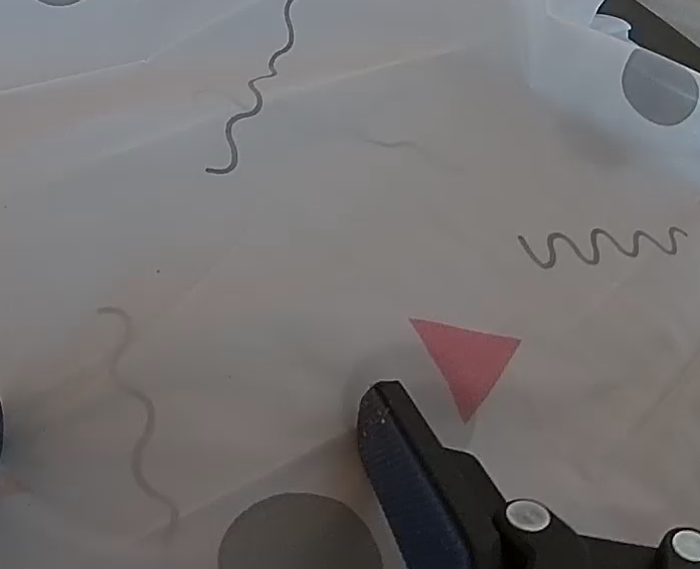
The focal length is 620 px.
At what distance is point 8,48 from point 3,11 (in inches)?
0.55

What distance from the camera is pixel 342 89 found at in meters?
0.182

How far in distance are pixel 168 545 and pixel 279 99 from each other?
12.6 cm

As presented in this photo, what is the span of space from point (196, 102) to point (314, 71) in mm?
40

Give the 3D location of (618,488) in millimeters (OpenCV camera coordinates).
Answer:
(61, 44, 121)

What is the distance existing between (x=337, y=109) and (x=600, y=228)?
86 mm

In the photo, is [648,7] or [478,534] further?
[648,7]

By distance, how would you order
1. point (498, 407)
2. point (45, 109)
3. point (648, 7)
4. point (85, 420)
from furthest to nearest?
point (648, 7) > point (45, 109) > point (498, 407) > point (85, 420)

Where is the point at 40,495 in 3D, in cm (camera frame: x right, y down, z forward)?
(-5.2, 3.9, 9.5)

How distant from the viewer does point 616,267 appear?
164 millimetres

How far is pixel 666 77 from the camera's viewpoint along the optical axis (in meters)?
0.185

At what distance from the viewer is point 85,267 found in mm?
127

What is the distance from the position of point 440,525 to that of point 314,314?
6.3cm

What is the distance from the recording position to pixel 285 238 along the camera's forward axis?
14.5cm

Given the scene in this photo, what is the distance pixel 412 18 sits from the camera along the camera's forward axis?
197mm

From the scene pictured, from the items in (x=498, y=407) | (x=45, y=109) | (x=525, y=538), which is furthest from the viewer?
(x=45, y=109)

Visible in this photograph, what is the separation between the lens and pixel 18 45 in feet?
0.551

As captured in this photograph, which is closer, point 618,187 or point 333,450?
point 333,450

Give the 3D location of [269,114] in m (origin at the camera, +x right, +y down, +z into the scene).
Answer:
(-0.022, -0.048, 0.169)

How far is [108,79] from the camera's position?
16.8 cm

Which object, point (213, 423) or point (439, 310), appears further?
point (439, 310)

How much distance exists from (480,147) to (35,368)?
13.7 cm

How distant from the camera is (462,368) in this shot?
0.134 metres
